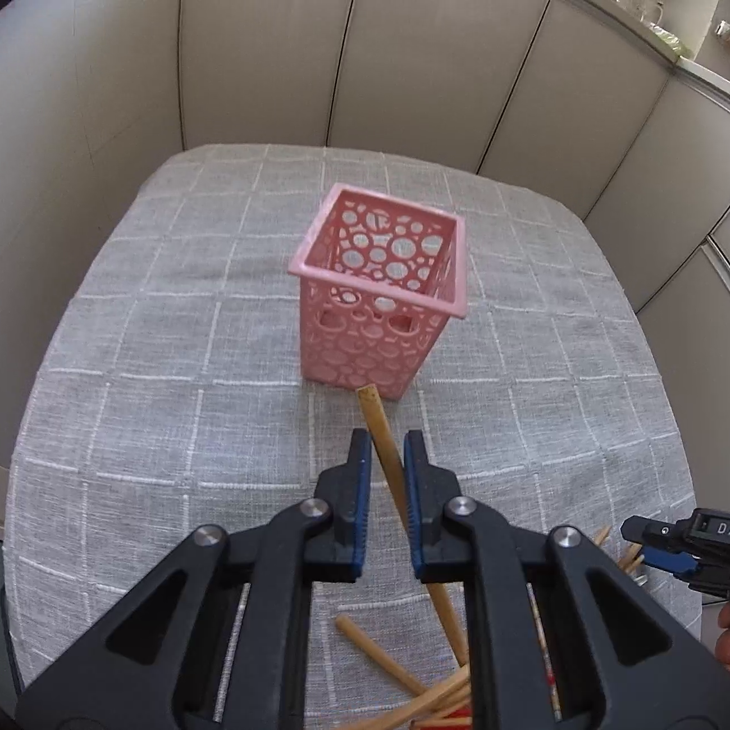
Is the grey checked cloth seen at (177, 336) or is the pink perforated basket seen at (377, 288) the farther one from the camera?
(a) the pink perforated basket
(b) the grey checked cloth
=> (b) the grey checked cloth
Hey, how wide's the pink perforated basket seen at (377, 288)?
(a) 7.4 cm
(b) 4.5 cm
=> (a) 7.4 cm
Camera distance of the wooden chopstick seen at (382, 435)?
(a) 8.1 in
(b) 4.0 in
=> (b) 4.0 in
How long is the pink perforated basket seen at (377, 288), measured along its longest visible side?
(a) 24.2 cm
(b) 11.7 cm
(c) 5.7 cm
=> (b) 11.7 cm
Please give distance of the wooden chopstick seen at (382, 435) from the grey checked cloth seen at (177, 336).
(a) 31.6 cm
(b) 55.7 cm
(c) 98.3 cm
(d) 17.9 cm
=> (d) 17.9 cm
